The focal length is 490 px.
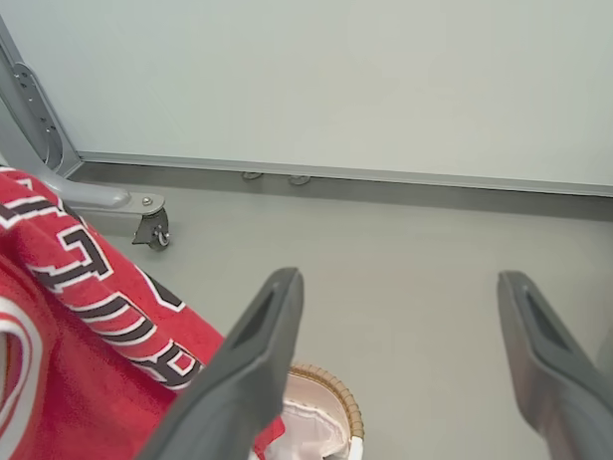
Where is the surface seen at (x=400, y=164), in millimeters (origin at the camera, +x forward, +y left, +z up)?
(738, -145, 100)

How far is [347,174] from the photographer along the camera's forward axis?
77.9 cm

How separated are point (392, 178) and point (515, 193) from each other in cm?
22.1

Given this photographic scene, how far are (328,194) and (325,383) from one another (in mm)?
489

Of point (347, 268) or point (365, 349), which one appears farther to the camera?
point (347, 268)

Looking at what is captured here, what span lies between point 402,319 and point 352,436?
283mm

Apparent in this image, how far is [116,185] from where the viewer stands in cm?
98.2

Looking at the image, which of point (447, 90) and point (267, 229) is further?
point (267, 229)

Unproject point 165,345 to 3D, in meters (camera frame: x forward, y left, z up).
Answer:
(0.245, 0.066, -0.055)

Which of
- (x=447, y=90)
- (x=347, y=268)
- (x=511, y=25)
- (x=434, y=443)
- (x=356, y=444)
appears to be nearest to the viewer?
(x=356, y=444)

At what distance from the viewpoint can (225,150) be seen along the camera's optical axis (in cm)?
82.6

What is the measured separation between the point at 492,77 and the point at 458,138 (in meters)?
0.101

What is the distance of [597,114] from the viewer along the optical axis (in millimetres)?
593

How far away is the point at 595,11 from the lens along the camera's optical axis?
0.522m

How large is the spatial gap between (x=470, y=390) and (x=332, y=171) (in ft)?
1.314

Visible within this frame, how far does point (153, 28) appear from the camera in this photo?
718 mm

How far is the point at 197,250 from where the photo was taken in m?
0.799

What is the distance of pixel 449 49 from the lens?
1.983 feet

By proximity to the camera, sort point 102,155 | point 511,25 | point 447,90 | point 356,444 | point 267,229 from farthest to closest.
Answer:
point 102,155, point 267,229, point 447,90, point 511,25, point 356,444

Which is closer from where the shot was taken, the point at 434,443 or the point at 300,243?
the point at 434,443

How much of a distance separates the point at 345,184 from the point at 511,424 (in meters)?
0.502

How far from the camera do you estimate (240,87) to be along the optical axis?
2.418 feet

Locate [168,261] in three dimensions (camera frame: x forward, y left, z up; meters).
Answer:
(0.791, 0.209, -0.049)
